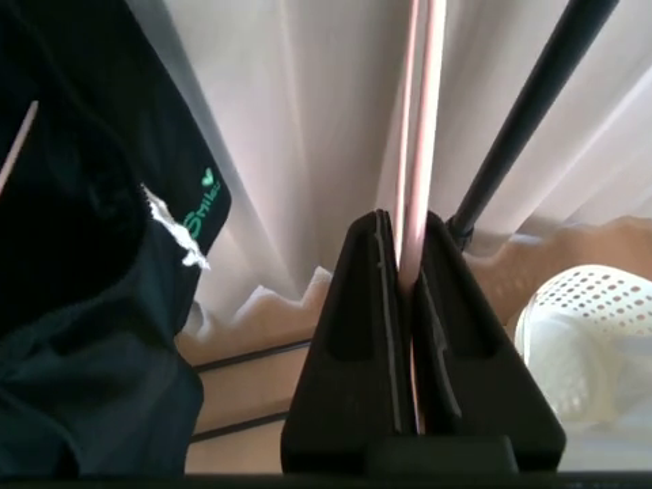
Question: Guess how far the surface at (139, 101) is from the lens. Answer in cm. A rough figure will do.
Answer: 36 cm.

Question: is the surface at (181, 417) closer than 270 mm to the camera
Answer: No.

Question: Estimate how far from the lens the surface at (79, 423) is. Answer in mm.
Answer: The camera is 263 mm from the surface at (79, 423).

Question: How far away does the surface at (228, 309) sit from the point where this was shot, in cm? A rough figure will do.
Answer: Maybe 113 cm.

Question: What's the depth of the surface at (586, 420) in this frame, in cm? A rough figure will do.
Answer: About 105 cm.

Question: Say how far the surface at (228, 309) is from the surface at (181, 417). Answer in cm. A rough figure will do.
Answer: roughly 60 cm

